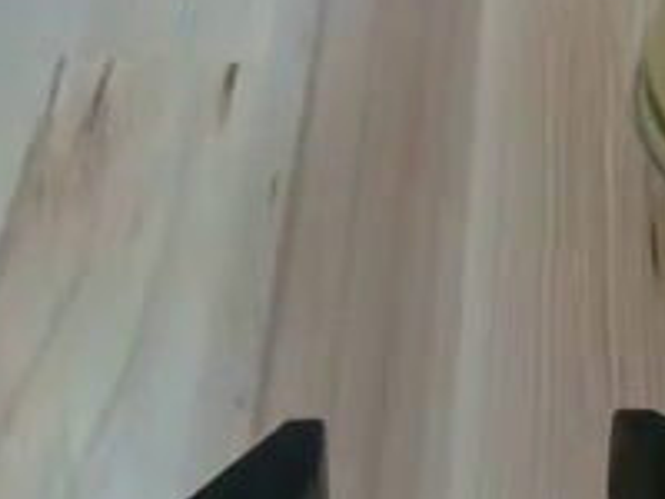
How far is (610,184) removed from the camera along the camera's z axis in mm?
200

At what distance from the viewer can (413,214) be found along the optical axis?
0.657 ft

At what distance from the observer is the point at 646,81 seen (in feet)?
0.663

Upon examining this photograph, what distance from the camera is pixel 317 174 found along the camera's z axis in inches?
8.16

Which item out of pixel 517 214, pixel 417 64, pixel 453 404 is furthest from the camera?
pixel 417 64

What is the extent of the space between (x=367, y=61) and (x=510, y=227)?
0.164 feet

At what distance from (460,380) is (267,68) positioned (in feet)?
0.268

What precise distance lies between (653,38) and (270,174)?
75mm

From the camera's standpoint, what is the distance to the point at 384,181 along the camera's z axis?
0.205 metres

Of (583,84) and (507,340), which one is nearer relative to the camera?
(507,340)

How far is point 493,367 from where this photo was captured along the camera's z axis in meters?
0.181

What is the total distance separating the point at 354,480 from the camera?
0.172m

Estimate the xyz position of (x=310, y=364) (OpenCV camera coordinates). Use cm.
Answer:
(-0.4, 2.0, 18.5)

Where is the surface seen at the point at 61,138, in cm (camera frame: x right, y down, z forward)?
(-5.4, -2.2, 21.8)

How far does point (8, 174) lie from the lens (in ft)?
0.702

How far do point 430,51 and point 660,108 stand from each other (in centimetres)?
5.1

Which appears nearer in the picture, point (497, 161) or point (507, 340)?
point (507, 340)

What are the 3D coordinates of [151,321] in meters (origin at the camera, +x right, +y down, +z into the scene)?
(-0.032, 0.013, 0.193)

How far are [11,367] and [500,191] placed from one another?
94 mm

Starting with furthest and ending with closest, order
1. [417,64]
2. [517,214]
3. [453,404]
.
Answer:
[417,64] → [517,214] → [453,404]

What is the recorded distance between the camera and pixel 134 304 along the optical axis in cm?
19.5

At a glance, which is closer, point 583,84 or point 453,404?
point 453,404
